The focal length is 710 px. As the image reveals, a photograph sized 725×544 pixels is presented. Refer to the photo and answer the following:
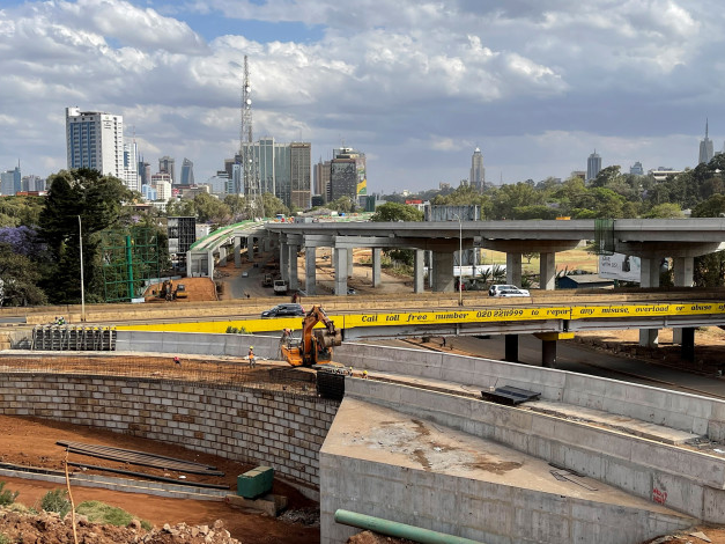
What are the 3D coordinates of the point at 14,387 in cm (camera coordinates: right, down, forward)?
(-1718, 568, 3525)

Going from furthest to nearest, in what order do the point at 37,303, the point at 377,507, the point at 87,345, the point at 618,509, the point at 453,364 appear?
the point at 37,303 → the point at 87,345 → the point at 453,364 → the point at 377,507 → the point at 618,509

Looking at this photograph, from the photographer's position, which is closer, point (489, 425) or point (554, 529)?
point (554, 529)

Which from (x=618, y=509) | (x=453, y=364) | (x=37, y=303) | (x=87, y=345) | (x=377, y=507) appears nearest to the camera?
(x=618, y=509)

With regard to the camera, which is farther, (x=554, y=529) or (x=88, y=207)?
(x=88, y=207)

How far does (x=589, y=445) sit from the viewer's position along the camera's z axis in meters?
21.0

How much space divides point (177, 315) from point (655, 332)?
44.1 m

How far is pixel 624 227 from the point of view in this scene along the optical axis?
63361mm

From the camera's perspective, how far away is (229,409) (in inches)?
1251

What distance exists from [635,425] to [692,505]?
5.82 m

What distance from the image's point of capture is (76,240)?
2920 inches

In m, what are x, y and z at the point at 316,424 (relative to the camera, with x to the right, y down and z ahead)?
(-1.89, 6.22, 29.09)

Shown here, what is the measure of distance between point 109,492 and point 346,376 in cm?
1011

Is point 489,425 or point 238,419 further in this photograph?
point 238,419

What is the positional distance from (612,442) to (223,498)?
1481 cm

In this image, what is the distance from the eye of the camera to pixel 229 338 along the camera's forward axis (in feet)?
124

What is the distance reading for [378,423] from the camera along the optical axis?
26136mm

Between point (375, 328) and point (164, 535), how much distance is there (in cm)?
2640

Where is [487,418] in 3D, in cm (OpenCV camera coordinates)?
(429, 503, 2442)

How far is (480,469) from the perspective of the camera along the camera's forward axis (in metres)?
21.6

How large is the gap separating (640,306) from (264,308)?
87.3 feet

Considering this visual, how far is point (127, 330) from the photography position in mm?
40286

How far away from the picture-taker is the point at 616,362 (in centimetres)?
5909
